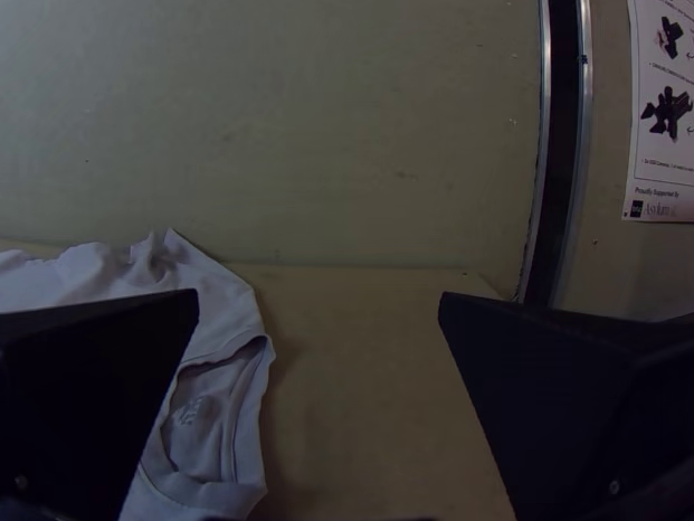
Which object has the greater depth, the point at (x=279, y=414) or the point at (x=178, y=244)?

Of the pair the point at (x=279, y=414) and the point at (x=178, y=244), the one farther out is the point at (x=178, y=244).

How far off is the point at (x=402, y=199) from whoever took this picture in mm? Roughly is fine.

The point at (x=402, y=199) lies at roughly 565 mm from the camera.

What distance is the point at (x=191, y=441) from the camera at in mm? Roughly is fine.

In camera coordinates, the point at (x=191, y=441) has a depth of 230 mm.

Which would the camera see as farther away: the point at (x=591, y=303) or the point at (x=311, y=205)?

As for the point at (x=591, y=303) and the point at (x=311, y=205), the farther away is the point at (x=591, y=303).

The point at (x=311, y=205) and the point at (x=279, y=414): distance in mm? Roughly is fine.

Measured in 3D, the distance from the point at (x=311, y=205) to the point at (x=279, y=414) is 346 mm.

Range to the point at (x=221, y=261) in mm? Roughly is fine.

From the lens, the point at (x=221, y=261) is about 571 mm away.

